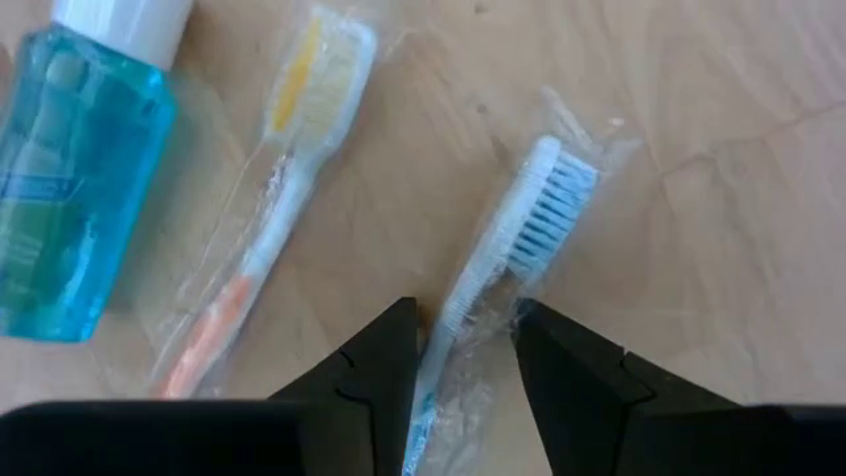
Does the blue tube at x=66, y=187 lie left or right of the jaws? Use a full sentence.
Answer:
Horizontally, the blue tube at x=66, y=187 is offset from the gripper to the left.
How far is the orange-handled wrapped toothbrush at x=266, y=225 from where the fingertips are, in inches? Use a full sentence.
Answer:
The distance separating the orange-handled wrapped toothbrush at x=266, y=225 from the fingertips is 2.1 inches.
